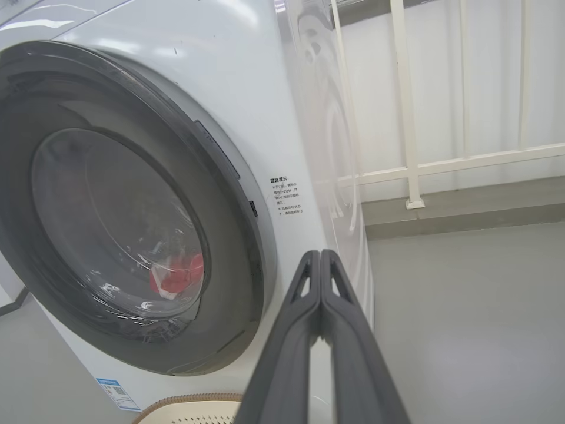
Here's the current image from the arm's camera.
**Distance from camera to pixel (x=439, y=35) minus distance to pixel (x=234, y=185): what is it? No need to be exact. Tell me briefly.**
Looks like 29 in.

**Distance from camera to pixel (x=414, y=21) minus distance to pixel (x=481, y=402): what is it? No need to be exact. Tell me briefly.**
Looks like 23 in.

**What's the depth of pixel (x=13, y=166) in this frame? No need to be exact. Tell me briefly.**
Around 17 in.

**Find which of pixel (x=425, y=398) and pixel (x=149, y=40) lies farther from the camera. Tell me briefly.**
Farther: pixel (x=425, y=398)

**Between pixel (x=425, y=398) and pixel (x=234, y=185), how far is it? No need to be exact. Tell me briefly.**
22 in or so.

